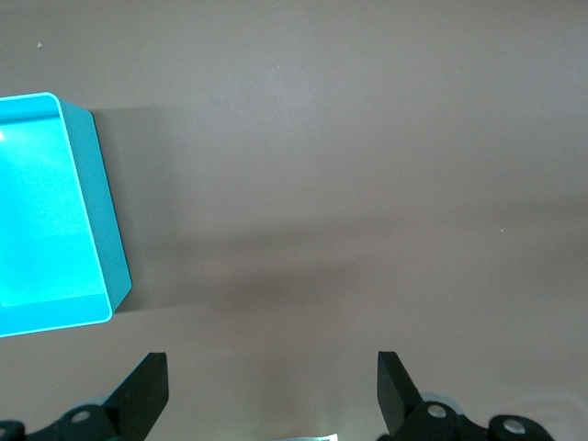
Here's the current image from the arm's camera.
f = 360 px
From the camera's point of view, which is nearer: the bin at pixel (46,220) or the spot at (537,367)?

The bin at pixel (46,220).

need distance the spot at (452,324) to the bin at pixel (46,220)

72.3 cm.

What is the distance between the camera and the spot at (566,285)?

65.3 cm.

